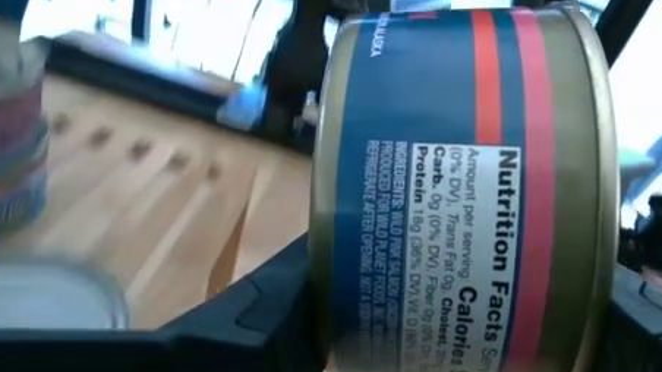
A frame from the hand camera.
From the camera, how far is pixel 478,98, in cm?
7 cm.

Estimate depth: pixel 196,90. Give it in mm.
724 mm.

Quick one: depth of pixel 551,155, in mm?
64 mm.

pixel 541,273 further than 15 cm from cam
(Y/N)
N.

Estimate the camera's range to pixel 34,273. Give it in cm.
24 cm.

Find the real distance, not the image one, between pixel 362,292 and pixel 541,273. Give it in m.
0.03 m.

